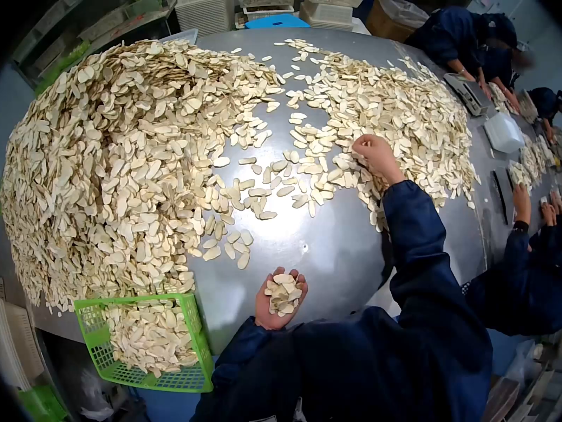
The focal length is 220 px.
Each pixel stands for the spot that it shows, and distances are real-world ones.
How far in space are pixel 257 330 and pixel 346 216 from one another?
1.030 feet

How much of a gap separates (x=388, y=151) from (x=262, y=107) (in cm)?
34.9

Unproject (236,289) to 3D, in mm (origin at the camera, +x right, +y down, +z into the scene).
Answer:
(-98, 167, 438)

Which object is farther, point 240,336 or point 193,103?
point 193,103

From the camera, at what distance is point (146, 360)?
0.323m

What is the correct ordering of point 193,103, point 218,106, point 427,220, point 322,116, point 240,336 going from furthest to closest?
point 322,116 → point 218,106 → point 193,103 → point 240,336 → point 427,220

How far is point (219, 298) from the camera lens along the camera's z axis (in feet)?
1.418

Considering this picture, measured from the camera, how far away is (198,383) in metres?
0.320

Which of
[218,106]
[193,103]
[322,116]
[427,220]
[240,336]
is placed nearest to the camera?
[427,220]

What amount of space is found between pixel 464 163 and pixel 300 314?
72.7 centimetres

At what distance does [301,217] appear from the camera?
47.7 cm

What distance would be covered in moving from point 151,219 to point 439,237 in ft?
1.814

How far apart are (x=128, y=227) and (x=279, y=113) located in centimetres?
45.3

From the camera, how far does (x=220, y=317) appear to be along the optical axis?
421mm

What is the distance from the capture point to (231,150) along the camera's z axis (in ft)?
1.666

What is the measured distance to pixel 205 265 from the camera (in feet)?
1.475

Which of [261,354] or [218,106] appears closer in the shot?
[261,354]

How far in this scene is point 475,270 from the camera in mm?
468

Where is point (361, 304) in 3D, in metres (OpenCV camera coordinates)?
(0.180, 0.211, 0.432)

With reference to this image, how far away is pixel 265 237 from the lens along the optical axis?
465mm

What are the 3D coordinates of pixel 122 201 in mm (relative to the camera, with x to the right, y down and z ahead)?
(-301, -23, 330)

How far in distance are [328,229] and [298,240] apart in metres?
0.071

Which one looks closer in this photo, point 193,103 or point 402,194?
point 402,194
